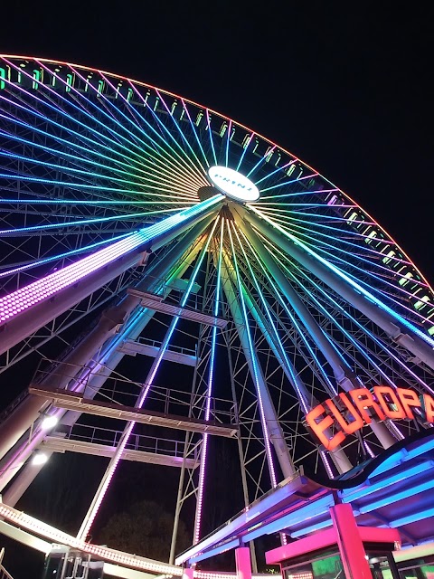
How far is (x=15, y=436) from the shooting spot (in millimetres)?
9961

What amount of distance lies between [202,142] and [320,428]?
15.1 metres

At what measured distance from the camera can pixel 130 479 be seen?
93.5 feet

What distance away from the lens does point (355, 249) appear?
63.5ft

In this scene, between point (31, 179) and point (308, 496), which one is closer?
point (308, 496)

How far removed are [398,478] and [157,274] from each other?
980 centimetres

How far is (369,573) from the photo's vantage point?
541 cm

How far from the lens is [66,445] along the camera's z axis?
1291 centimetres

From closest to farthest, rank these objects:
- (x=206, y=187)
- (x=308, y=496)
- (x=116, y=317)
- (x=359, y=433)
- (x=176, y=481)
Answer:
(x=308, y=496), (x=359, y=433), (x=116, y=317), (x=206, y=187), (x=176, y=481)

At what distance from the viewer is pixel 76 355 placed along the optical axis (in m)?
11.4

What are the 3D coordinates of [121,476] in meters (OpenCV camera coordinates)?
(-6.53, 12.78, 28.36)

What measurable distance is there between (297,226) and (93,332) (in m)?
10.1

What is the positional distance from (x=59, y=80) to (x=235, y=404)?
13.8m

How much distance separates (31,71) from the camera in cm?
1492

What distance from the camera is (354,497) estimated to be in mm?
6578

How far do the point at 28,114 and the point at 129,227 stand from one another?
18.3 feet

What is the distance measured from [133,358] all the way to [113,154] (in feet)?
62.3

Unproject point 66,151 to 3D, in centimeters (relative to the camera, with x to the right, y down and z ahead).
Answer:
(-591, -541, 1627)

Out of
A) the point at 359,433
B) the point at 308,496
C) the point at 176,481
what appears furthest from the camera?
the point at 176,481

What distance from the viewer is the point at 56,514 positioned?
993 inches

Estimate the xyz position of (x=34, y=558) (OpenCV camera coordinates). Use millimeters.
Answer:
(-9833, 14517, 22359)

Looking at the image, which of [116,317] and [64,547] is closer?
[64,547]
